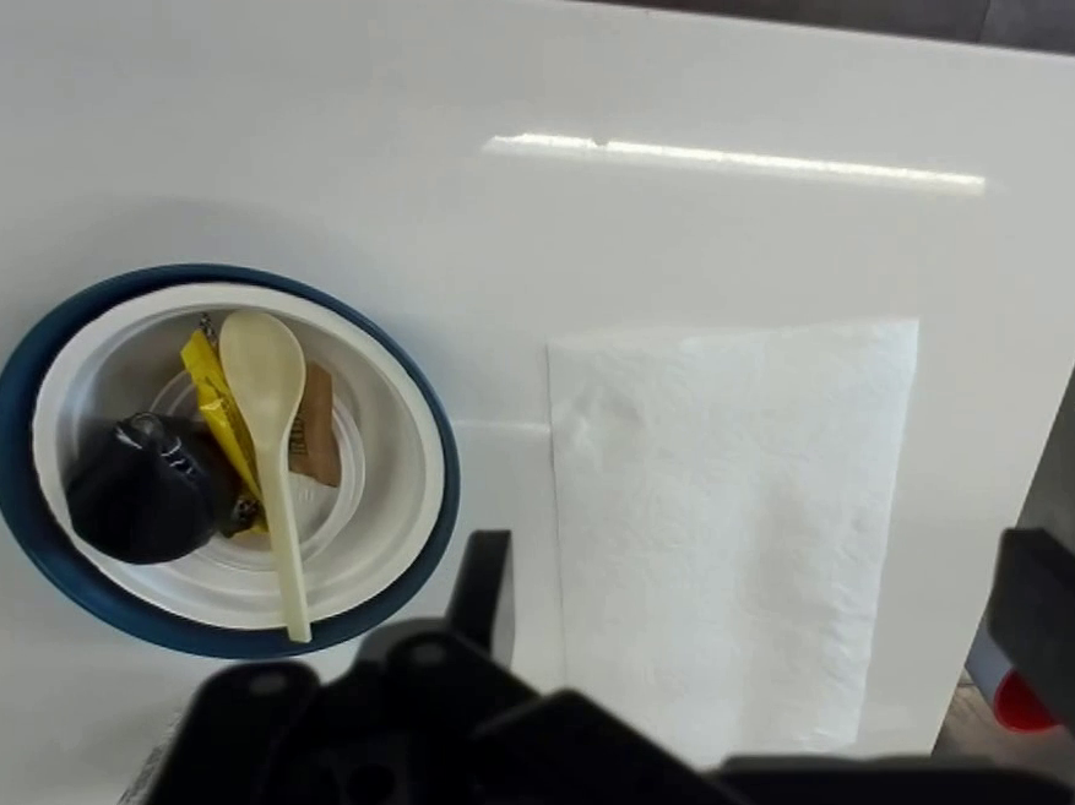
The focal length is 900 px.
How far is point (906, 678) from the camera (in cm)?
54.4
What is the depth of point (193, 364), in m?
0.34
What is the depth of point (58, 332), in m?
0.32
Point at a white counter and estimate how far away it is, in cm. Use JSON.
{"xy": [352, 147], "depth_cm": 36.7}
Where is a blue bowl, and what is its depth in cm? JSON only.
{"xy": [15, 453], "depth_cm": 34.4}
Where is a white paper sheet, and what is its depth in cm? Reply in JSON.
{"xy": [729, 489], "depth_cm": 46.3}
